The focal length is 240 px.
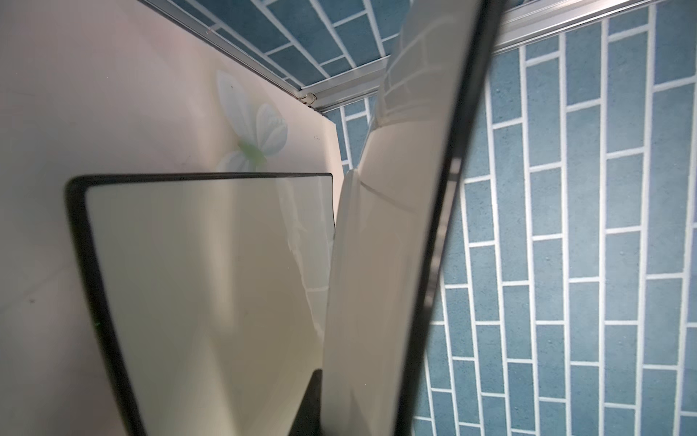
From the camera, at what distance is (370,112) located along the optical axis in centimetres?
38.4

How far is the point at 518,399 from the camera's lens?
15.92 inches

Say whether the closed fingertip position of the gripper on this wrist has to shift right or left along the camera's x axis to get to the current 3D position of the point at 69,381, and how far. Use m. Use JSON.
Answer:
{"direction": "left", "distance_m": 0.087}

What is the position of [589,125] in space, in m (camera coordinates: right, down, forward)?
(0.316, -0.133, 0.308)

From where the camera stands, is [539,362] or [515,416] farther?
[515,416]

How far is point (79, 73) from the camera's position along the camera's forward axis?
0.09 metres

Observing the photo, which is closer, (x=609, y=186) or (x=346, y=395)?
(x=346, y=395)

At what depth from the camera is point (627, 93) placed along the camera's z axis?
0.29 m

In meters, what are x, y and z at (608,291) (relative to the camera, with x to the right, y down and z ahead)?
(0.373, 0.068, 0.337)

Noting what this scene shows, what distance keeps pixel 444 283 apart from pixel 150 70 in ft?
1.36

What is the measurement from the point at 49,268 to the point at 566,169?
474mm

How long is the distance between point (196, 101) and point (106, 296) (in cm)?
10.4

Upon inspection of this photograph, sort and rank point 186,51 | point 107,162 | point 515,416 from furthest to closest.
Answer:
point 515,416 → point 186,51 → point 107,162

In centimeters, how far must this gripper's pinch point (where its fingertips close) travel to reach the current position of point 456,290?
36.3

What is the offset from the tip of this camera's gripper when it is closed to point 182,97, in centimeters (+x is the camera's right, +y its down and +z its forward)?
(-8.3, -12.1, 3.6)

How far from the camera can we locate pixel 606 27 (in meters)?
0.29

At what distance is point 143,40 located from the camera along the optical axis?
0.377 ft

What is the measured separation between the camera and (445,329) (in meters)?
0.42

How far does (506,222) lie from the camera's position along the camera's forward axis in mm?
358

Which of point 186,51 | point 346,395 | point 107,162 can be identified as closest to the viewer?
point 346,395

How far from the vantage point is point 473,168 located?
1.171 feet

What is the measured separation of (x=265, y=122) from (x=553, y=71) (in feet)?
1.20

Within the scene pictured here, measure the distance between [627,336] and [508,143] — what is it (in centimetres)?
30.1

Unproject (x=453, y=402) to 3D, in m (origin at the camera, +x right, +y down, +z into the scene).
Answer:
(0.207, 0.275, 0.440)

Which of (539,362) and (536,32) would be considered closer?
(536,32)

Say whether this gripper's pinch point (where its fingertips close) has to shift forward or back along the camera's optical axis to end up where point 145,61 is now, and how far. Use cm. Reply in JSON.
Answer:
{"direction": "forward", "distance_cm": 2.0}

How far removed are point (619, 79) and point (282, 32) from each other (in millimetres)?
394
